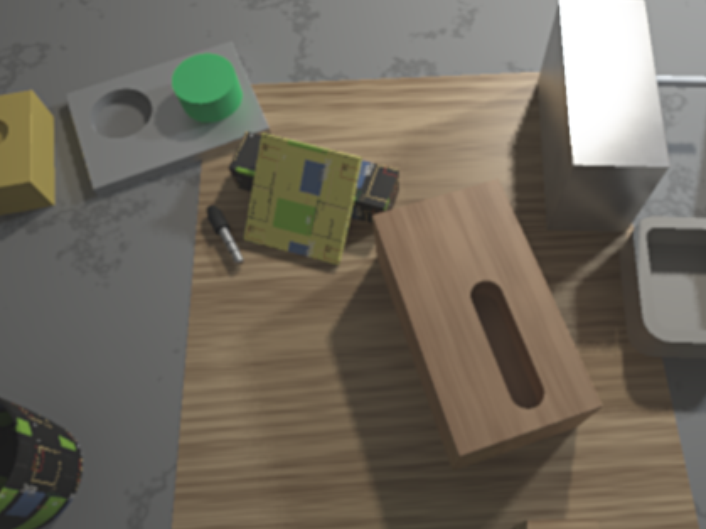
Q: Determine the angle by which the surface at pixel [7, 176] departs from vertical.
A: 89°.
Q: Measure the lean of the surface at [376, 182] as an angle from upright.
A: 90°.
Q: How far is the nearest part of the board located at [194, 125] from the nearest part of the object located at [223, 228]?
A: 1.8 in.
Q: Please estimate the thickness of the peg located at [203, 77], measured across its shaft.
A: 1.8 in.
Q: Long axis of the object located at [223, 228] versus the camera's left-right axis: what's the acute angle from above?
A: 62°.
